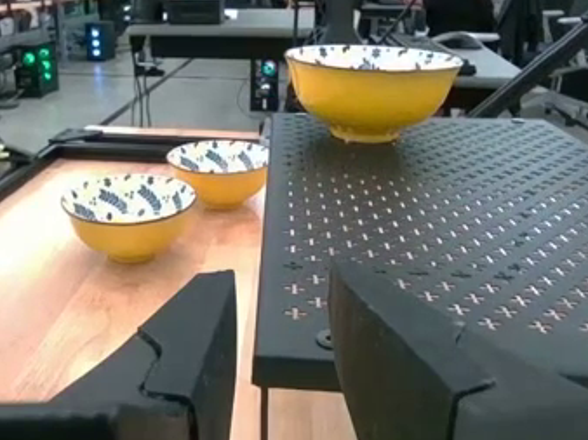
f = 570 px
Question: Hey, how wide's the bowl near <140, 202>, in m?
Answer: The breadth of the bowl near <140, 202> is about 0.100 m.

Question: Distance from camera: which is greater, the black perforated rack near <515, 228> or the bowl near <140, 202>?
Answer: Comparing the black perforated rack near <515, 228> with the bowl near <140, 202>, the object at greater depth is the bowl.

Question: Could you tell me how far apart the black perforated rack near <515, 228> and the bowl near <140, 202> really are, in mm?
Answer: Straight-line distance, the black perforated rack near <515, 228> to the bowl near <140, 202>: 360 mm.

